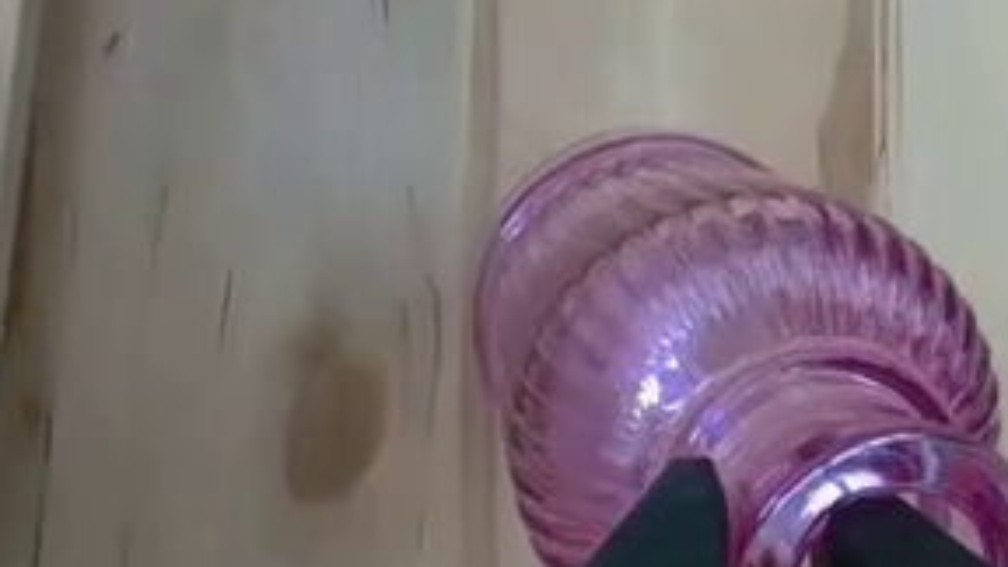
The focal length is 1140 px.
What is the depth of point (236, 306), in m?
0.205
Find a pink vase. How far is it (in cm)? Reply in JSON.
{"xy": [719, 323], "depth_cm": 12.2}
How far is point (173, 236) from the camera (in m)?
0.203
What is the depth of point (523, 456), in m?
0.133
